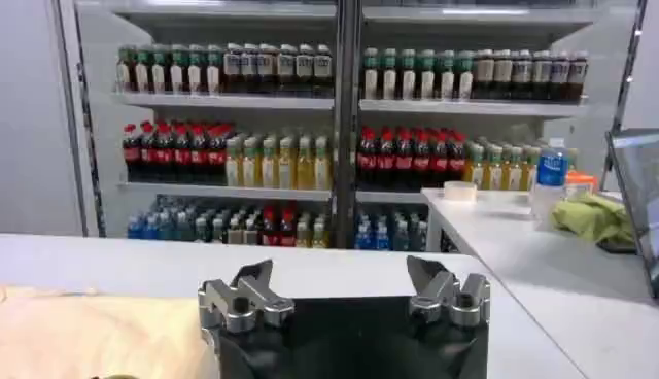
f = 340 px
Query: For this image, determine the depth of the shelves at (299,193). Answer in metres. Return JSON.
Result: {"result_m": 1.37}
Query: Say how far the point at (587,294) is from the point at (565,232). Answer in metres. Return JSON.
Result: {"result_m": 0.32}
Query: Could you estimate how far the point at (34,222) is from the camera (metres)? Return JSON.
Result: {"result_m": 2.14}
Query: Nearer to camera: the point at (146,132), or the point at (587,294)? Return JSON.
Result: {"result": "point at (587,294)"}
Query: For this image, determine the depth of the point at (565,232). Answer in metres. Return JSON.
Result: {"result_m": 0.78}
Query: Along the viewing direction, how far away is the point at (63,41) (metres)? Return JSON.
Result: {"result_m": 1.89}
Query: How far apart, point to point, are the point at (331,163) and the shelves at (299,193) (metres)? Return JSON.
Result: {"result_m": 0.18}
